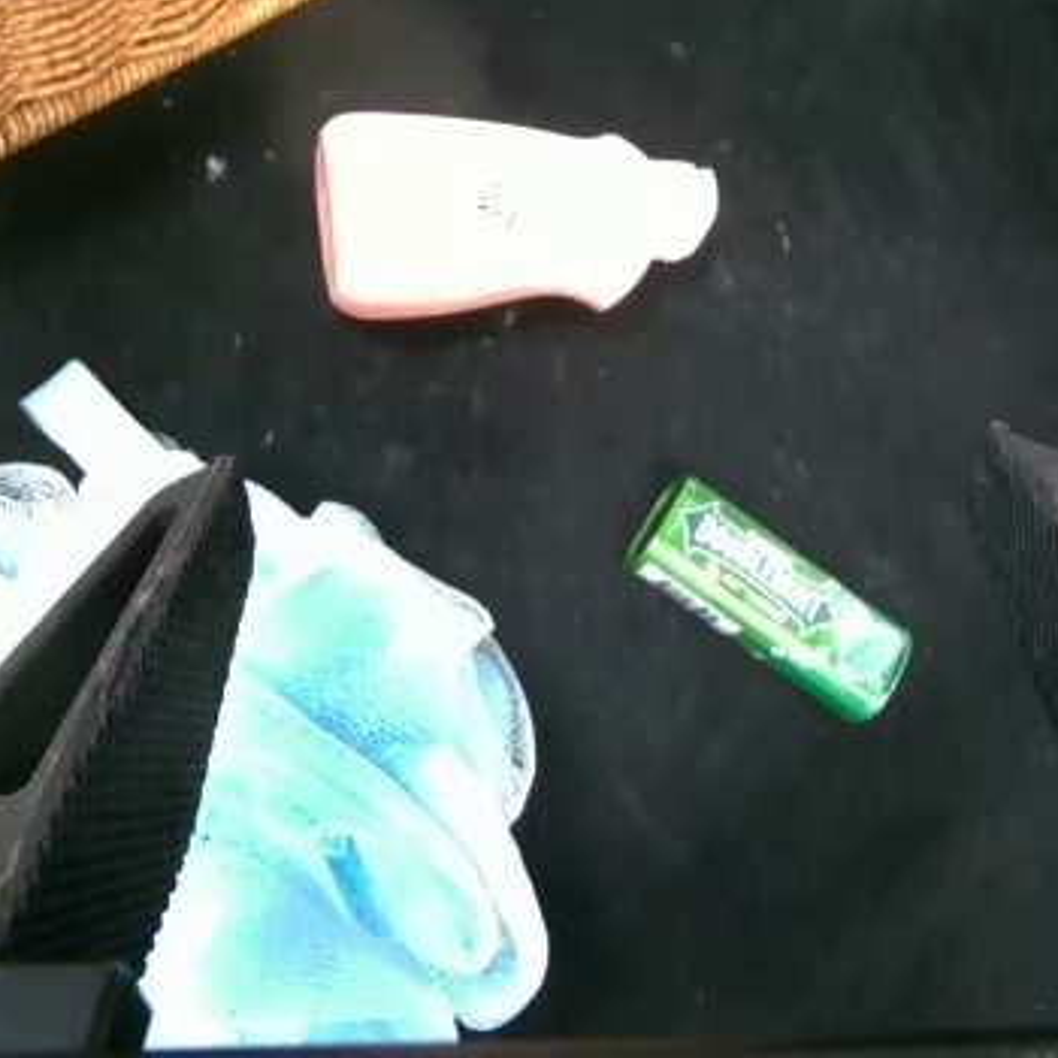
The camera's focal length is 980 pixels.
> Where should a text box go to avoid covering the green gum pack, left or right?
left
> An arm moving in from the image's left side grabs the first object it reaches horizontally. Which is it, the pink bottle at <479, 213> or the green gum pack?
the pink bottle
